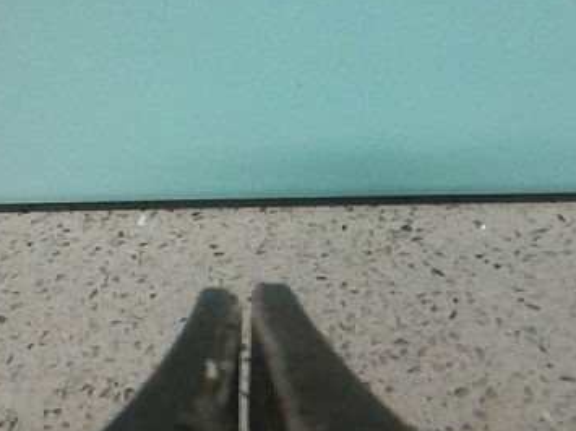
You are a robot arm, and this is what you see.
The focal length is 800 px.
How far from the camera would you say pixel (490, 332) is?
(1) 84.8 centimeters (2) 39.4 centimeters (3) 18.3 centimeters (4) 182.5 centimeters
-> 3
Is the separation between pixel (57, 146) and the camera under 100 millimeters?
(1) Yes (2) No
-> 2
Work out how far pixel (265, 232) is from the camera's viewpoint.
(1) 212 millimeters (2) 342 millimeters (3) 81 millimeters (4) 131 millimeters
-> 1
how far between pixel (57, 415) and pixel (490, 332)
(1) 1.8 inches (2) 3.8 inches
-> 2
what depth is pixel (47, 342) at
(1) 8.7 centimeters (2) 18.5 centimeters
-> 2
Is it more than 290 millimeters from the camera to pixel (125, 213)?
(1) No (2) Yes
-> 1
